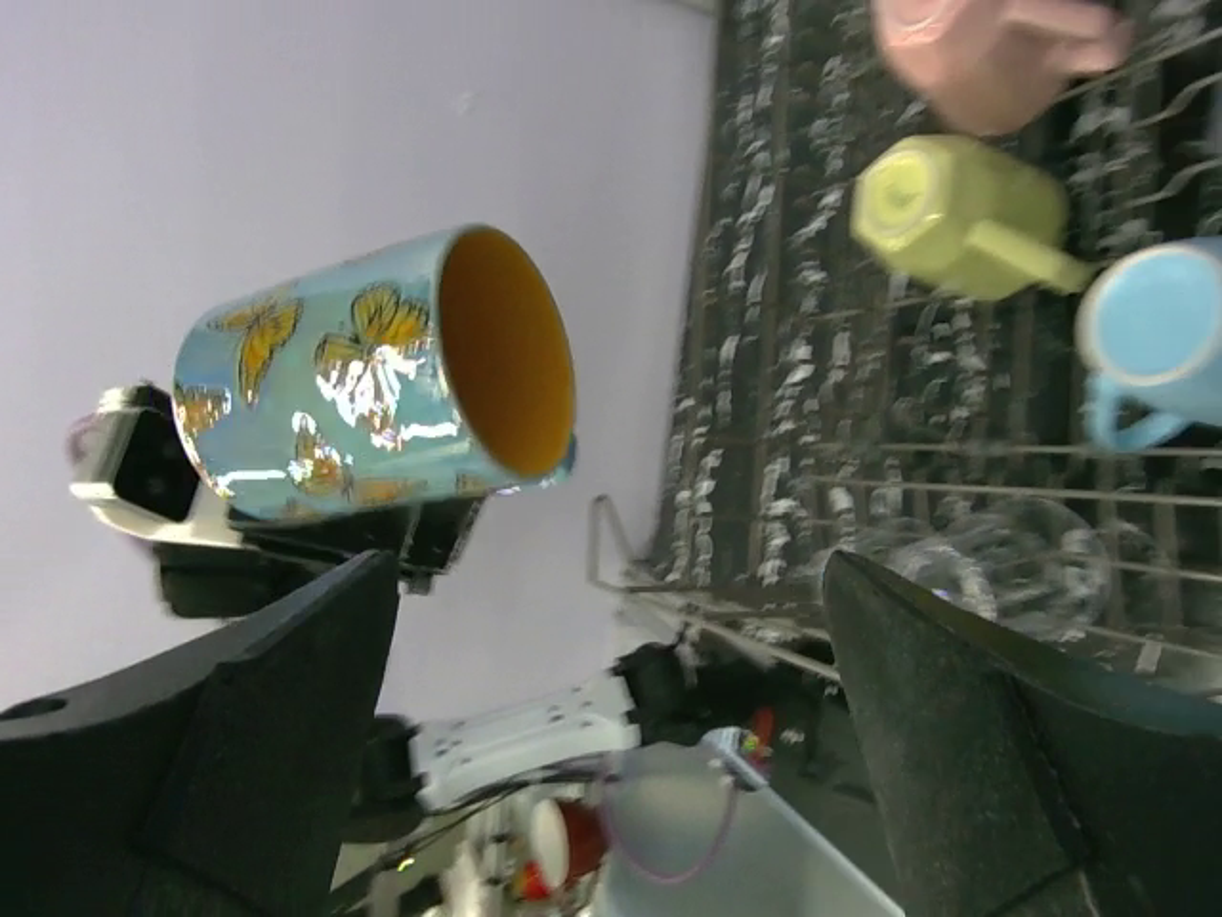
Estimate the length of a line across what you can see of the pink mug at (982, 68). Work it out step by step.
Actual size ≈ 12.0 cm
Opposite edges: (890, 68), (1110, 68)
Size in pixels = 1110 - 890 = 220 px
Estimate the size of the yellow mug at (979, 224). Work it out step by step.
Actual size ≈ 13.8 cm
Opposite edges: (859, 174), (1090, 270)
Size in pixels = sqrt((1090 - 859)^2 + (270 - 174)^2) = 250 px
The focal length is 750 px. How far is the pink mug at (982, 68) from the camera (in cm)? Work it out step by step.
Depth = focal length * actual size / size in pixels = 750 * 12.0 / 220 = 40.9 cm
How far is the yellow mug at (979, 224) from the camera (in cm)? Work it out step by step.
Depth = focal length * actual size / size in pixels = 750 * 13.8 / 250 = 41.4 cm
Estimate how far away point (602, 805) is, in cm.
106.2
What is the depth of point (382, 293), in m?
0.21
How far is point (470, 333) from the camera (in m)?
0.27
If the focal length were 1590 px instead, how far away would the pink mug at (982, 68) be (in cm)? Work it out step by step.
Depth = focal length * actual size / size in pixels = 1590 * 12.0 / 220 = 86.7 cm
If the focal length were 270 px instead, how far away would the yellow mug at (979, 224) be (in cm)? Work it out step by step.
Depth = focal length * actual size / size in pixels = 270 * 13.8 / 250 = 14.9 cm
